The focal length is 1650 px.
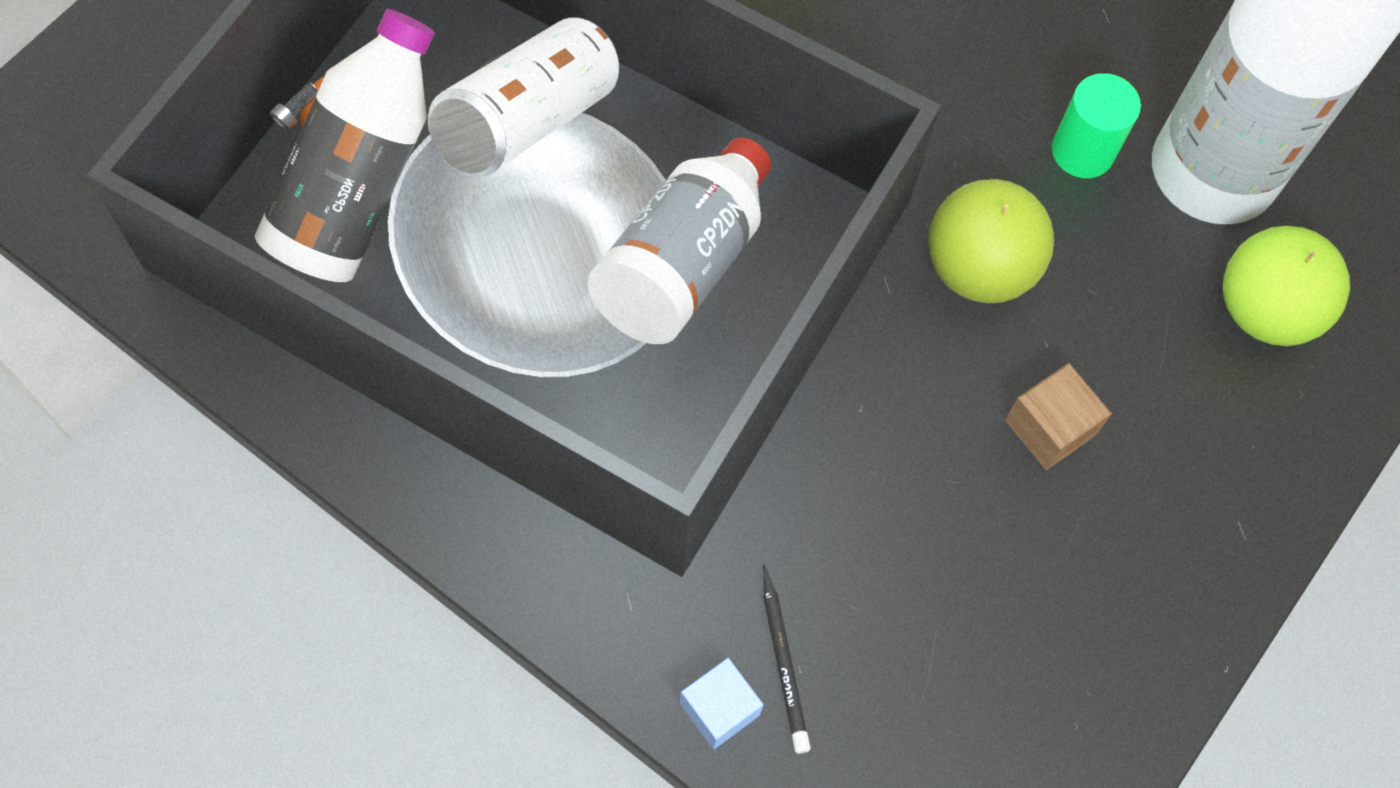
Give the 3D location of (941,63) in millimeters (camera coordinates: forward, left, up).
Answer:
(1140, -167, 228)

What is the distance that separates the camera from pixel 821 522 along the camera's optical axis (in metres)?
1.011

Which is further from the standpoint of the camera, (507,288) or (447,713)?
(447,713)

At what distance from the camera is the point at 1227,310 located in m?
1.077

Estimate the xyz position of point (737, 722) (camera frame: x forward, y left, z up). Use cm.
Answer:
(92.9, -2.1, -18.5)

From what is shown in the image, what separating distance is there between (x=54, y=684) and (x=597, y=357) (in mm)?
988

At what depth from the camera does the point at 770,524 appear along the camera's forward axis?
1.009 meters

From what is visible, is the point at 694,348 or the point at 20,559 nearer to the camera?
the point at 694,348

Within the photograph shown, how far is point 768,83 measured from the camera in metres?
1.049

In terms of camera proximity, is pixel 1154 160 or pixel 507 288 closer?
pixel 507 288

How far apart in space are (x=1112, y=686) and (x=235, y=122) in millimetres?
646

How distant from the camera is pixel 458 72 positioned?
111.8cm

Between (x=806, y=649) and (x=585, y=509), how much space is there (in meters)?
0.156

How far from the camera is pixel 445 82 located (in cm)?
111.5

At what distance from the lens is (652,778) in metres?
1.688

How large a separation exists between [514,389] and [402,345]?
0.131 meters

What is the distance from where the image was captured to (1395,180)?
3.672 ft
